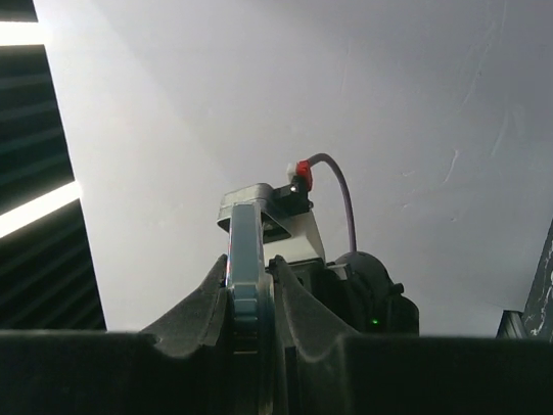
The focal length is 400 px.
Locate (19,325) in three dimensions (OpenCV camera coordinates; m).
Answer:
(-1.654, 0.761, 2.475)

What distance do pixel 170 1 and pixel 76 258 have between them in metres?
2.614

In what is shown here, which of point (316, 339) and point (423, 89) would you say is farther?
point (423, 89)

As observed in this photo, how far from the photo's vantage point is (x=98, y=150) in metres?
0.873

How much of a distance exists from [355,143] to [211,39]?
0.314m

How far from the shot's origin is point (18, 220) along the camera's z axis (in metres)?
2.207

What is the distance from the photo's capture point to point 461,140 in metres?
0.651

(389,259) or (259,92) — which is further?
(389,259)

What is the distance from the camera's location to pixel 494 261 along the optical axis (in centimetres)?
71.2

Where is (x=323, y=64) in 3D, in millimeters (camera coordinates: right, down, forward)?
(77, -235, 667)

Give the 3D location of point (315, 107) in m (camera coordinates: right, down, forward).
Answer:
(0.066, -0.172, 0.698)

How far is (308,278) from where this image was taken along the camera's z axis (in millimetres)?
250

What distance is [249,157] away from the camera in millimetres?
771

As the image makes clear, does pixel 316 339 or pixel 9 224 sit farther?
pixel 9 224

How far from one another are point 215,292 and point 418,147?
0.635m

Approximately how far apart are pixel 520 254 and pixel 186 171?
63.3 centimetres

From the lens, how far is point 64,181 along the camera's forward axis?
2709 millimetres

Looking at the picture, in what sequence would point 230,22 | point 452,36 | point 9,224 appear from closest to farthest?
point 452,36 → point 230,22 → point 9,224

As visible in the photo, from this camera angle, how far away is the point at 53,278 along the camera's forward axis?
2.686 meters

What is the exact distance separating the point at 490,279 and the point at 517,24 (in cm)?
41.7

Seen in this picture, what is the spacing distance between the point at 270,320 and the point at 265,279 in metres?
0.012

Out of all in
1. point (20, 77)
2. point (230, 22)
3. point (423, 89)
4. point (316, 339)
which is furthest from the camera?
point (20, 77)

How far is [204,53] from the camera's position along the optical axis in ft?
2.361
